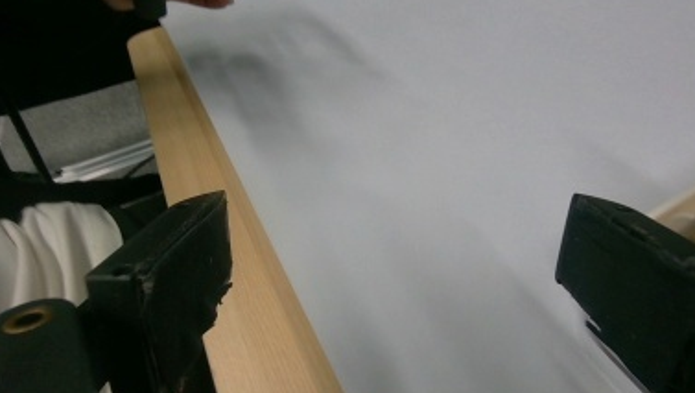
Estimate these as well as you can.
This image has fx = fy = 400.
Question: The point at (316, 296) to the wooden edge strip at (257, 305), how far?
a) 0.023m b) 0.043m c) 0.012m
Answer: b

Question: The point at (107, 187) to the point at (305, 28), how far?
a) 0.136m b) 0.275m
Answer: b

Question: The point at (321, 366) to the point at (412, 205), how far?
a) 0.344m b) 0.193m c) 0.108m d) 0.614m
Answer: c

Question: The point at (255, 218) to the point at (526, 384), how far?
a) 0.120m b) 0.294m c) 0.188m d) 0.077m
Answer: c

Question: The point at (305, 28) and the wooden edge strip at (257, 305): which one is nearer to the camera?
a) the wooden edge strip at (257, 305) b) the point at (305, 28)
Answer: a

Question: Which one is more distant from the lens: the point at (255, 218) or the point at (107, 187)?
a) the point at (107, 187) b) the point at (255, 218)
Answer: a

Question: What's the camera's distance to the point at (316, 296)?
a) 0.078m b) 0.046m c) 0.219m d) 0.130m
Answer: c

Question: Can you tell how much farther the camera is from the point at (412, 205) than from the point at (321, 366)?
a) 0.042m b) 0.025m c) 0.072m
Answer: a

